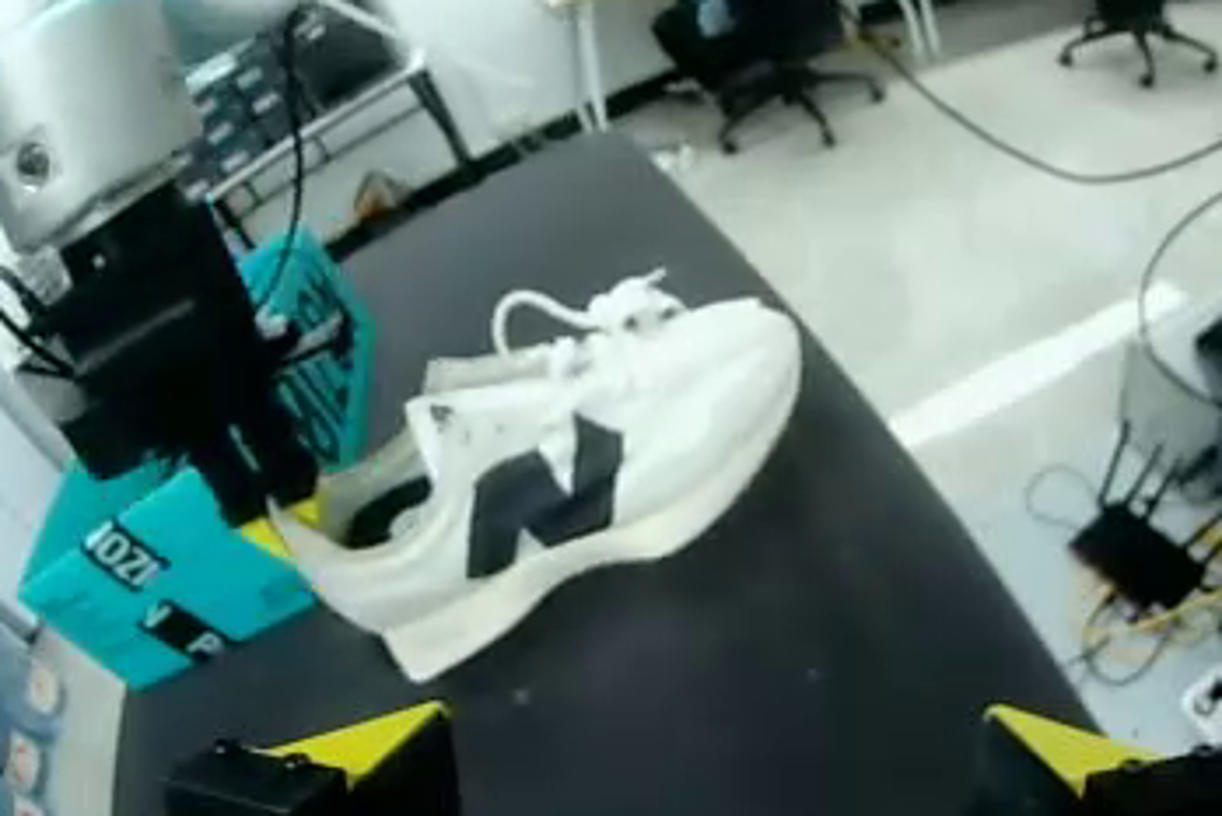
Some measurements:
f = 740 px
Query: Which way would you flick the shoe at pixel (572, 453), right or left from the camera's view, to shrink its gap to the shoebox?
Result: Left
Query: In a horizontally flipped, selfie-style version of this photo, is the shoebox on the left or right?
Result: Right
